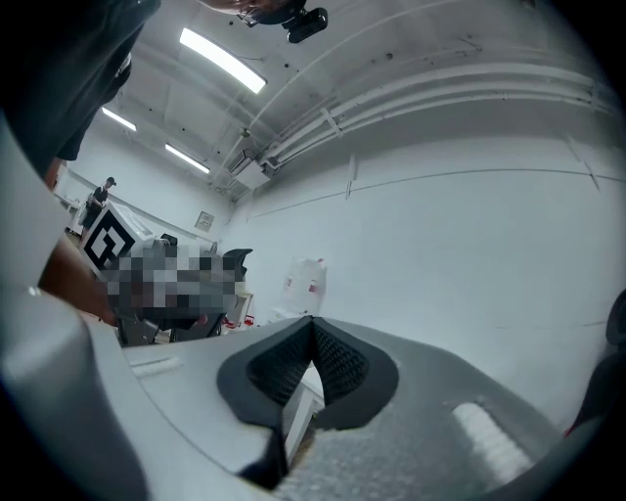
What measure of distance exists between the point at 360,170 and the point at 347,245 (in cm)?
84.9

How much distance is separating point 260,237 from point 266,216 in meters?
0.390

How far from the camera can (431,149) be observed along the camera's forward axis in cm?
95.5

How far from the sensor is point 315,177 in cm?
193.0

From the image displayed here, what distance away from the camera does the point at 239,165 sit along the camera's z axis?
2499 mm

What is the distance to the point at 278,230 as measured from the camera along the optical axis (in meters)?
2.058

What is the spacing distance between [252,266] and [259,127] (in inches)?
88.11

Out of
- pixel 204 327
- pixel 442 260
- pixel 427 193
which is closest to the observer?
pixel 204 327

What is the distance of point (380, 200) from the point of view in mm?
1163

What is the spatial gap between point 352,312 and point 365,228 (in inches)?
26.12

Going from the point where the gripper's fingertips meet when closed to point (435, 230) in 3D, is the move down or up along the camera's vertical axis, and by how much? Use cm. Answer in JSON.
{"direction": "up", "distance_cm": 15.6}

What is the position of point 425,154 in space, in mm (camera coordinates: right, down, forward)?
(987, -811, 985)

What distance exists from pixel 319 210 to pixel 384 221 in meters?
0.766

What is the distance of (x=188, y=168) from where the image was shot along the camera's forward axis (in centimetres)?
311.7

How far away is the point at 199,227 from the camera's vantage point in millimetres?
3764

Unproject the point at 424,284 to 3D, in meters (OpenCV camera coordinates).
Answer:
(0.669, 0.228, 0.751)

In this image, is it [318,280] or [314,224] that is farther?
[314,224]

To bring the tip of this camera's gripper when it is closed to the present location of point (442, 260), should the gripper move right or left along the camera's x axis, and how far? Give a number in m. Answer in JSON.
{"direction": "right", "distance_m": 0.783}

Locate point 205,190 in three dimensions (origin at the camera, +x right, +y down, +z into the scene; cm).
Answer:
(-329.8, -171.7, 378.2)

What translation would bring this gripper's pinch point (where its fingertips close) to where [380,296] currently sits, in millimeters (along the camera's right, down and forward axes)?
(455, 284, 798)

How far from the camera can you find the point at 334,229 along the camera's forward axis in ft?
4.560

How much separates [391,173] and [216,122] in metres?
3.008

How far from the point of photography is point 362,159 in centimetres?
147.1

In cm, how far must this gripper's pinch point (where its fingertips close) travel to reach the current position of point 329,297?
112.4

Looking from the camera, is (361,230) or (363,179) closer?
(361,230)

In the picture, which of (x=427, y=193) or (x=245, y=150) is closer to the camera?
(x=427, y=193)

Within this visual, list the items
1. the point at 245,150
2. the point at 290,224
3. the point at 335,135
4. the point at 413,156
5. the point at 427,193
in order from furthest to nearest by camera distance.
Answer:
1. the point at 245,150
2. the point at 290,224
3. the point at 335,135
4. the point at 413,156
5. the point at 427,193
